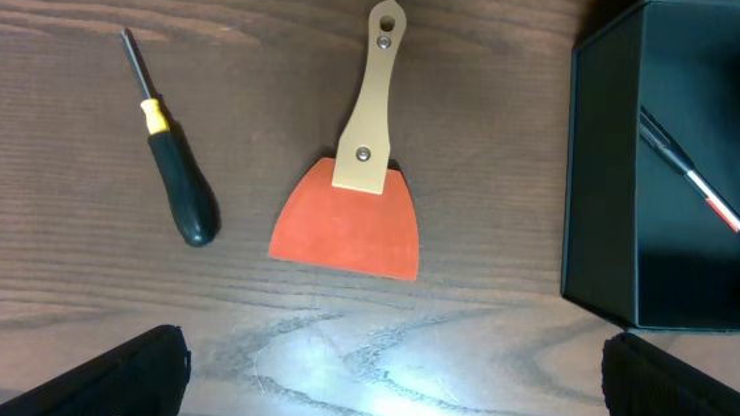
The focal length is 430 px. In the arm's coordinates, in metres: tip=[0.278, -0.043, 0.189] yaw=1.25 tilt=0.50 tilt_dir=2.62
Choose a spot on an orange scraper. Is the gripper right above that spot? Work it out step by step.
Orange scraper: pixel (346, 227)
Going straight down, the gripper lands at: (366, 262)
Offset right in the picture ≈ -0.013 m
Offset up in the picture ≈ 0.023 m
Picture right, in the arm's axes = (cos(yaw), sin(yaw)) = (cos(1.25), sin(1.25)) = (0.315, 0.949)
Picture up, in the arm's axes = (-sin(yaw), cos(yaw)) = (-0.949, 0.315)
Move = offset right * picture right + offset up * picture up = -0.013 * (0.315, 0.949) + 0.023 * (-0.949, 0.315) = (-0.026, -0.005) m
Goal = tip + move = (0.278, -0.043) + (-0.026, -0.005) = (0.252, -0.048) m
Length of the move = sqrt((-0.026)^2 + (-0.005)^2) = 0.026 m
Lined up (within 0.02 m)? 0.026 >= 0.02, so no
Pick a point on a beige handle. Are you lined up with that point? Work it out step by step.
Beige handle: pixel (364, 141)
Going straight down, the gripper lands at: (366, 262)
Offset right in the picture ≈ -0.002 m
Offset up in the picture ≈ 0.079 m
Picture right, in the arm's axes = (cos(yaw), sin(yaw)) = (cos(1.25), sin(1.25)) = (0.315, 0.949)
Picture up, in the arm's axes = (-sin(yaw), cos(yaw)) = (-0.949, 0.315)
Move = offset right * picture right + offset up * picture up = -0.002 * (0.315, 0.949) + 0.079 * (-0.949, 0.315) = (-0.076, 0.023) m
Goal = tip + move = (0.278, -0.043) + (-0.076, 0.023) = (0.202, -0.020) m
Length of the move = sqrt((-0.076)^2 + 0.023^2) = 0.079 m
Lined up (within 0.02 m)? 0.079 >= 0.02, so no
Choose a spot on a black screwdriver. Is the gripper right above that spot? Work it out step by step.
Black screwdriver: pixel (188, 195)
Going straight down, the gripper lands at: (366, 262)
Offset right in the picture ≈ -0.111 m
Offset up in the picture ≈ 0.043 m
Picture right, in the arm's axes = (cos(yaw), sin(yaw)) = (cos(1.25), sin(1.25)) = (0.315, 0.949)
Picture up, in the arm's axes = (-sin(yaw), cos(yaw)) = (-0.949, 0.315)
Move = offset right * picture right + offset up * picture up = -0.111 * (0.315, 0.949) + 0.043 * (-0.949, 0.315) = (-0.076, -0.092) m
Goal = tip + move = (0.278, -0.043) + (-0.076, -0.092) = (0.202, -0.135) m
Length of the move = sqrt((-0.076)^2 + (-0.092)^2) = 0.119 m
Lined up (within 0.02 m)? 0.119 >= 0.02, so no
